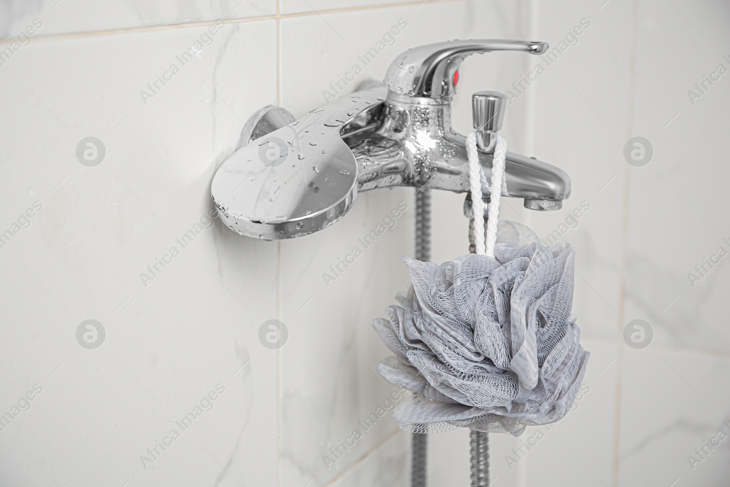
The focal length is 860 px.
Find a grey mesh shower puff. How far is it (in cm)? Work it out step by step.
Position in the image: (487, 338)
Endpoints: (395, 418), (573, 258)
Size in the image = sqrt((573 - 395)^2 + (418 - 258)^2) = 239 px
Real size ≈ 14.6 cm
Depth = focal length * real size / size in the image = 860 * 14.6 / 239 = 52.5 cm
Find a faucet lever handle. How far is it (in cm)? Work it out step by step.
Position in the image: (442, 65)
Endpoints: (385, 84), (546, 43)
Size in the image = sqrt((546 - 385)^2 + (84 - 43)^2) = 166 px
Real size ≈ 10.4 cm
Depth = focal length * real size / size in the image = 860 * 10.4 / 166 = 53.9 cm
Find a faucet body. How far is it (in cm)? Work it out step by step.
Position in the image: (368, 150)
Endpoints: (211, 188), (544, 48)
Size in the image = sqrt((544 - 211)^2 + (188 - 48)^2) = 361 px
Real size ≈ 22.5 cm
Depth = focal length * real size / size in the image = 860 * 22.5 / 361 = 53.6 cm
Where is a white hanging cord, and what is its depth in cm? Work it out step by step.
Position in the image: (494, 193)
Endpoints: (475, 132), (485, 255)
Size in the image = sqrt((485 - 475)^2 + (255 - 132)^2) = 123 px
Real size ≈ 7.8 cm
Depth = focal length * real size / size in the image = 860 * 7.8 / 123 = 54.5 cm
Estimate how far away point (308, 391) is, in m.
0.60
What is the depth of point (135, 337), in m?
0.46
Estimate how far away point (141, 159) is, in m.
0.45
